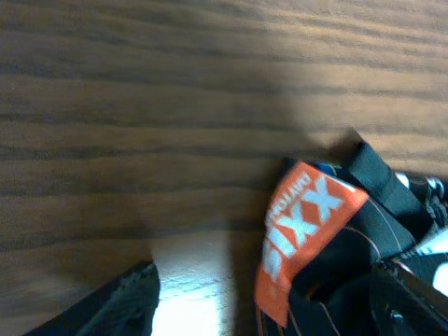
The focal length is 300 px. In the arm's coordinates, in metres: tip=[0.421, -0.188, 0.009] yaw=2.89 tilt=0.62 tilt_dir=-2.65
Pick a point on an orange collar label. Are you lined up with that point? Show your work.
Orange collar label: pixel (315, 203)
Spot straight below the gripper: (262, 275)
Offset right in the image: about 0.018 m
Offset up in the image: about 0.021 m
Image right, in the arm's axes = (cos(yaw), sin(yaw)) = (cos(2.89), sin(2.89)) = (-0.969, 0.249)
Image up, in the arm's axes = (-sin(yaw), cos(yaw)) = (-0.249, -0.969)
Move = offset right * image right + offset up * image up = 0.018 * (-0.969, 0.249) + 0.021 * (-0.249, -0.969) = (-0.023, -0.016) m
Goal = tip + move = (0.421, -0.188) + (-0.023, -0.016) = (0.398, -0.204) m
Distance to move = sqrt((-0.023)^2 + (-0.016)^2) = 0.028 m
Lined up (within 0.02 m)? 0.028 >= 0.02, so no
